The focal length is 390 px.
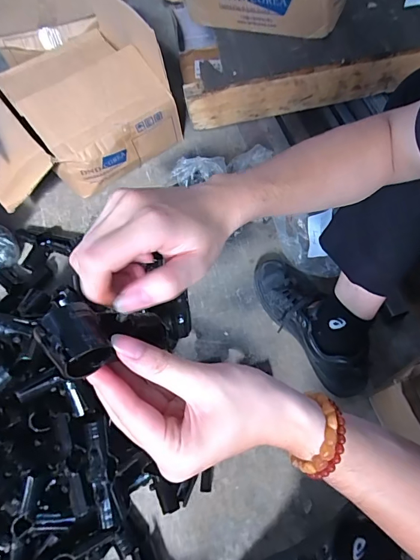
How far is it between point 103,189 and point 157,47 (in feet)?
1.016

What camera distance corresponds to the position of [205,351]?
2.334ft

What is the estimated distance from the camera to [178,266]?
0.255 metres

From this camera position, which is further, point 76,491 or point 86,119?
point 86,119

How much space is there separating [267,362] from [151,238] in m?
0.492

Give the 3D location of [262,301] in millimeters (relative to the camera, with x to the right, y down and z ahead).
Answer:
(103, 38, 720)

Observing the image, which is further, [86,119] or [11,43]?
[11,43]

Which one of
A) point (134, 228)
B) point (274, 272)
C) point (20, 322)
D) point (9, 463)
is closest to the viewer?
point (134, 228)

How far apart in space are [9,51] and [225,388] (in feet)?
3.733

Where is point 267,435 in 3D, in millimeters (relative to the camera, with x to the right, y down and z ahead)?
(39, 100, 258)

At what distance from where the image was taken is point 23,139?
2.703 feet

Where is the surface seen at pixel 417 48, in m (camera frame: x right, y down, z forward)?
(0.447, -0.498, 0.753)

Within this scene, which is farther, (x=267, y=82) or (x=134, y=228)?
(x=267, y=82)

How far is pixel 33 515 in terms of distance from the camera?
0.552 metres

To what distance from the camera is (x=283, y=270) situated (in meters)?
0.711

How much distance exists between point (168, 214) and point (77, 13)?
1031 millimetres

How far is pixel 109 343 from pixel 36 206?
77.0 cm

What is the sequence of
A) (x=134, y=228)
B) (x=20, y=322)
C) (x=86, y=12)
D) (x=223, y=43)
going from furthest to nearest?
(x=86, y=12)
(x=223, y=43)
(x=20, y=322)
(x=134, y=228)

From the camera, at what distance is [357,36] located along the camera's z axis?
0.773m

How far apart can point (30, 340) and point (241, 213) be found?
0.430m

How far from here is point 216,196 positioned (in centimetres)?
29.5

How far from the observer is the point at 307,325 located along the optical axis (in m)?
0.592

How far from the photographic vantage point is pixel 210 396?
24.7 centimetres
